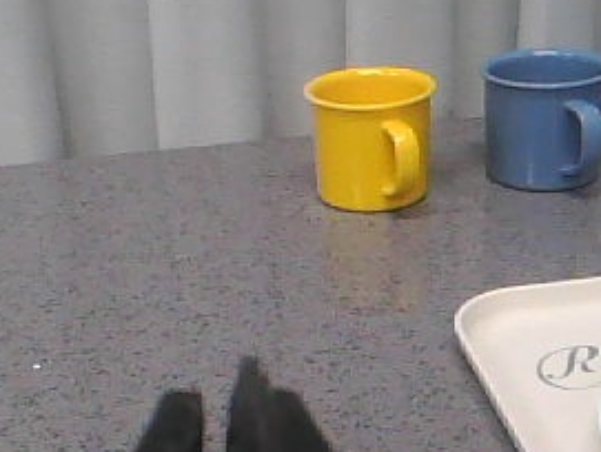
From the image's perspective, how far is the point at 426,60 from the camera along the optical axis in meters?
0.779

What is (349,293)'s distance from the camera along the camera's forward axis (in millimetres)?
550

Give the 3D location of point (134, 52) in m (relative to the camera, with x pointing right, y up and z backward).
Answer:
(-0.115, 0.121, -0.747)

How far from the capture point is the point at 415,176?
630 millimetres

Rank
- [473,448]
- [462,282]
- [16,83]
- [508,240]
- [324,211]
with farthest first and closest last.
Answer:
[16,83] → [324,211] → [508,240] → [462,282] → [473,448]

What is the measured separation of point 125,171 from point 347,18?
188mm

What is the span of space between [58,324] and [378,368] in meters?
0.163

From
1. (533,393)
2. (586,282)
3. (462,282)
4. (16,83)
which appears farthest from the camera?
(16,83)

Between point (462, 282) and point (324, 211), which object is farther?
point (324, 211)

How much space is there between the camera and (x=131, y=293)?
0.562 metres

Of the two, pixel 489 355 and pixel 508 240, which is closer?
pixel 489 355

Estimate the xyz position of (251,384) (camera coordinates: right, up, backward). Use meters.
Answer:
(-0.006, -0.018, -0.122)

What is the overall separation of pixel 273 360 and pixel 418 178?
182 millimetres

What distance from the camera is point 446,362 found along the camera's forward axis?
0.483 meters

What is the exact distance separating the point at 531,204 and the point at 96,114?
311 mm

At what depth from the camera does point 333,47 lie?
0.772m

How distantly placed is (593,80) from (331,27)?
20.7cm

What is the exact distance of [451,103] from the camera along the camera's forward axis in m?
0.800

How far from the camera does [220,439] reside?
17.39 inches

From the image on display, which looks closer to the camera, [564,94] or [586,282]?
[586,282]

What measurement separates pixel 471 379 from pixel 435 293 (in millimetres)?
83

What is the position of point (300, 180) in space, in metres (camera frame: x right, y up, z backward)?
(0.000, 0.029, -0.698)

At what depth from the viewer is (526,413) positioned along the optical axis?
0.443 meters
